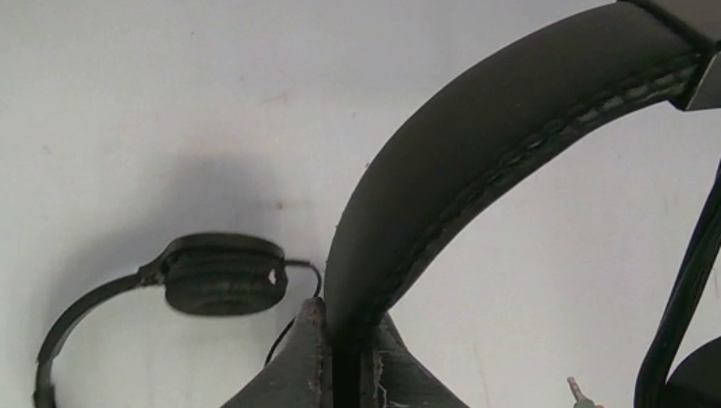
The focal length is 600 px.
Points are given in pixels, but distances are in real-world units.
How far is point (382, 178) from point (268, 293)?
0.773 ft

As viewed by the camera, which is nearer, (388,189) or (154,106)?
(388,189)

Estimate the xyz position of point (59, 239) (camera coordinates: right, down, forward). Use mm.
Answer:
(-181, 22, 357)

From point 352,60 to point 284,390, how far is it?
0.351m

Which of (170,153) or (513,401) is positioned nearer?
(170,153)

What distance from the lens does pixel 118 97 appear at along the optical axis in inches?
14.85

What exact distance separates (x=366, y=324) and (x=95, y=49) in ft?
1.125

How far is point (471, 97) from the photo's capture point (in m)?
0.099

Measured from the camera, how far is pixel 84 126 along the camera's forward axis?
37.0 cm

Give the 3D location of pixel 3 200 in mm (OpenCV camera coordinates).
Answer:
(-212, -2, 353)

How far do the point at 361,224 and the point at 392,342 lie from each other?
0.025 meters

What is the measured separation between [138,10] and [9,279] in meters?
0.185

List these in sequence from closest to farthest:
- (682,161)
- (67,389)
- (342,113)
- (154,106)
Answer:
(67,389) → (154,106) → (342,113) → (682,161)

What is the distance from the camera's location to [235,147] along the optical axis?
0.389 meters

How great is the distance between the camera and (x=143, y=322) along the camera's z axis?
1.179 feet

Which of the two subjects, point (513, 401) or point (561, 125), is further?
point (513, 401)

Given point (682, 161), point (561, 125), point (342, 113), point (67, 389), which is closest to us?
point (561, 125)

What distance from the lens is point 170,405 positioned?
356 mm

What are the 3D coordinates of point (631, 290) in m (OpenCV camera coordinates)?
(0.200, 0.065, 0.437)

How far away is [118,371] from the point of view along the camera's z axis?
1.156 ft

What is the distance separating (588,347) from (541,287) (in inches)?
2.23

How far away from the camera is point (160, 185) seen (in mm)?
375

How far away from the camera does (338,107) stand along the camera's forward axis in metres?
0.408
